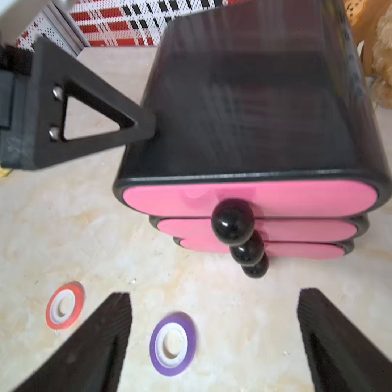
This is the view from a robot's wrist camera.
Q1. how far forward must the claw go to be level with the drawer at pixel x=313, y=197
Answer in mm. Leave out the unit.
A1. 69

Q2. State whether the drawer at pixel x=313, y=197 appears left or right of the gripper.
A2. right

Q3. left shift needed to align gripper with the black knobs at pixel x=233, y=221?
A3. no

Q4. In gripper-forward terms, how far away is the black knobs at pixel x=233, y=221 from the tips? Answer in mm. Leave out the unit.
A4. 66

